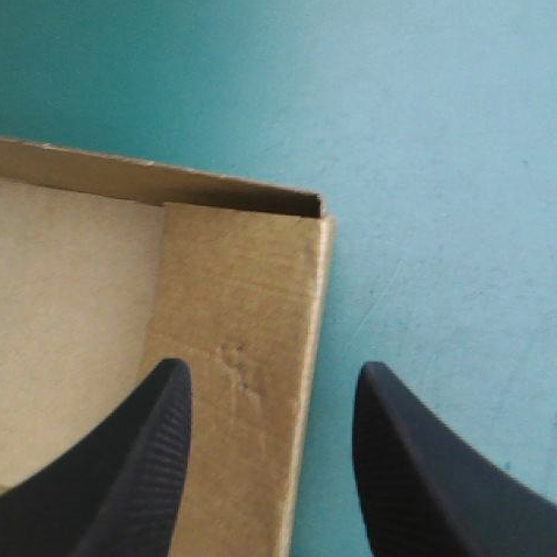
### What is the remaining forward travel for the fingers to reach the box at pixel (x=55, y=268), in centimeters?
21.5 cm

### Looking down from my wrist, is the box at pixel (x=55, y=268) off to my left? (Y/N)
Y

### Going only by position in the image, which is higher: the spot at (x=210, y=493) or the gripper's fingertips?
the gripper's fingertips

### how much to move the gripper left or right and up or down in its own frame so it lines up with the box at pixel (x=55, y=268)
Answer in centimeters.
left by 12.7 cm, down by 5.9 cm

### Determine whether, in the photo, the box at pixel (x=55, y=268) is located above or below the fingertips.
above

